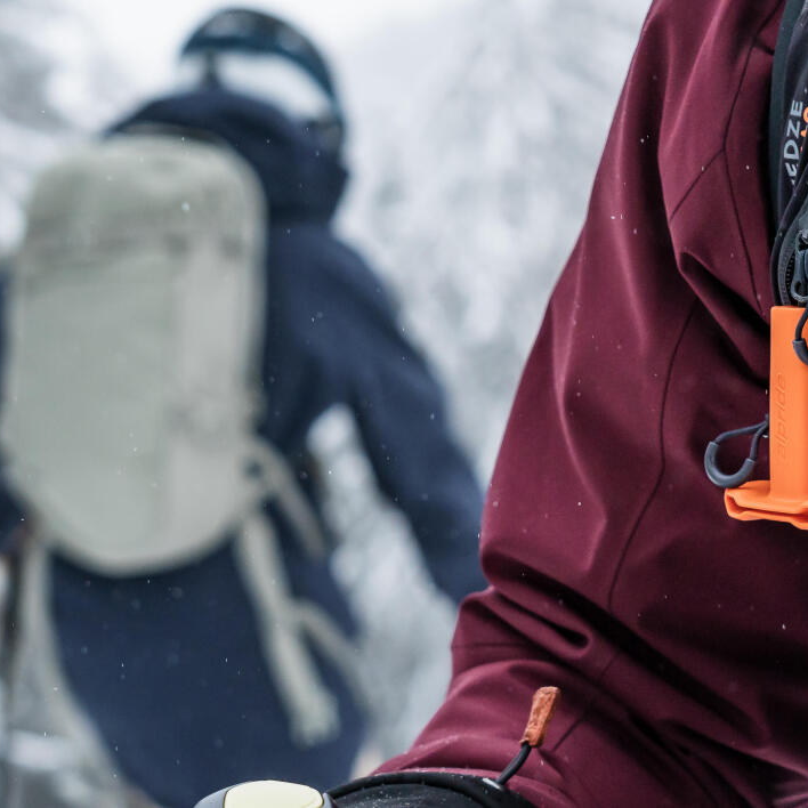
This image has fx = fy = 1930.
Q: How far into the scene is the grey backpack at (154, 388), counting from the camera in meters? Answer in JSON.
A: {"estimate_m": 2.02}
